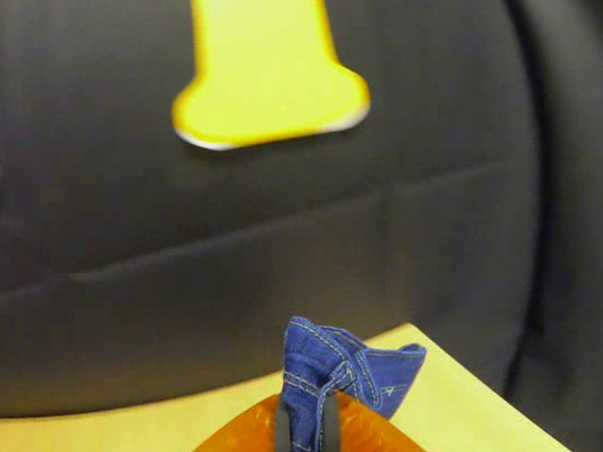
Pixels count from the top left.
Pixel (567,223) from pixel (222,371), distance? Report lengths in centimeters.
55.2 centimeters.
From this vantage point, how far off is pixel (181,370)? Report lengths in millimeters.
390 millimeters.
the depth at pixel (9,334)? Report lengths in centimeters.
28.8 centimeters.
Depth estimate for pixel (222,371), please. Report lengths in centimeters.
40.9 centimeters.
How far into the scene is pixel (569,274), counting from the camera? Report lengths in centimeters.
43.0 centimeters.
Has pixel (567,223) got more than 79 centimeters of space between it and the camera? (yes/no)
No.
